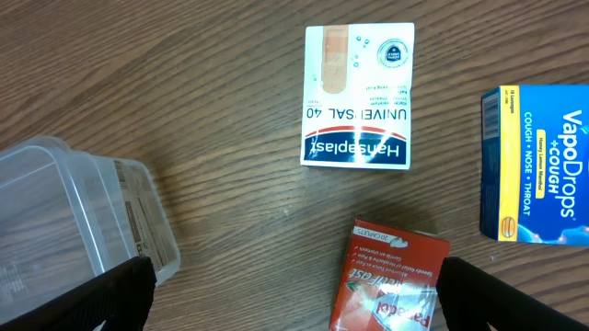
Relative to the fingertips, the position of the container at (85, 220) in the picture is higher.
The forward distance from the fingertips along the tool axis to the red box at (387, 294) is 3.4 inches.
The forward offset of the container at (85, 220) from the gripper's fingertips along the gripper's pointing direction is 3.0 inches.
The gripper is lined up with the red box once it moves 2.7 inches to the right and 4.2 inches down.
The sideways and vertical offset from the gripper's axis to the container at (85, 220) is 4.9 inches to the left and 1.3 inches down.
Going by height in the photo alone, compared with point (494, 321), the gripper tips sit higher.
